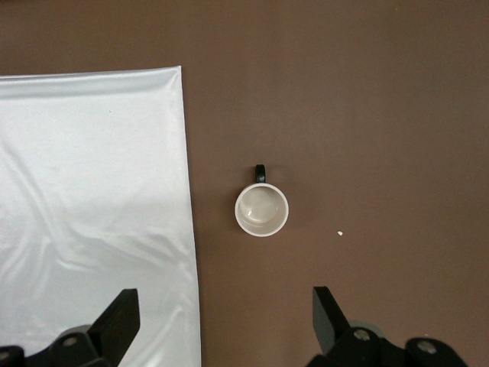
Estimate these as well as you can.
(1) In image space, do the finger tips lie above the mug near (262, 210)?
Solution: No.
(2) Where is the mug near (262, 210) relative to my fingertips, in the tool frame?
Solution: Right by 0.048 m, then down by 0.045 m, then forward by 0.442 m.
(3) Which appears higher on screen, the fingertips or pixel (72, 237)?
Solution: Pixel (72, 237).
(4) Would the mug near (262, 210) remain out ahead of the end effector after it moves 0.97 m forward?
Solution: No.
